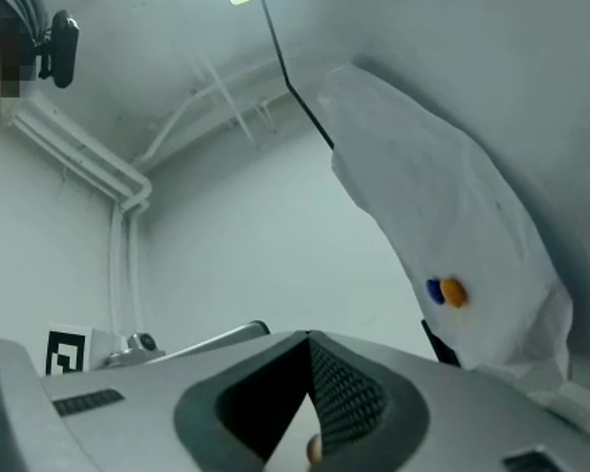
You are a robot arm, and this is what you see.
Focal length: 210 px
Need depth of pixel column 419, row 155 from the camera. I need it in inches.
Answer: around 5.1in
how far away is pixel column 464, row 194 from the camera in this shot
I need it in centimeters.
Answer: around 10.5cm
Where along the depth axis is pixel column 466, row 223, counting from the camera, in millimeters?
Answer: around 114mm
